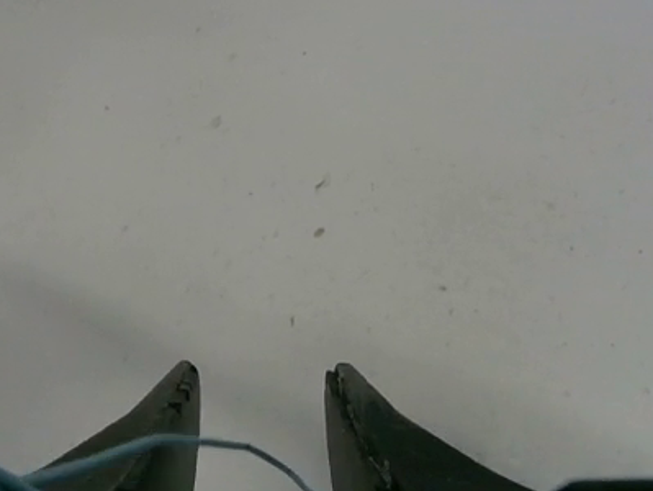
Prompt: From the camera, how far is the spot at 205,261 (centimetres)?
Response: 34.5 centimetres

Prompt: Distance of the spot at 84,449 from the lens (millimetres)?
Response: 93 millimetres

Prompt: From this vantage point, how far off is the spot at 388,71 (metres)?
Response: 0.346 metres

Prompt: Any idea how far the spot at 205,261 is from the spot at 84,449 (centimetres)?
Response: 25.5 centimetres

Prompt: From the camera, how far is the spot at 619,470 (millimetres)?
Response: 235 millimetres

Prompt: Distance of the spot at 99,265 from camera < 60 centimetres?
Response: yes

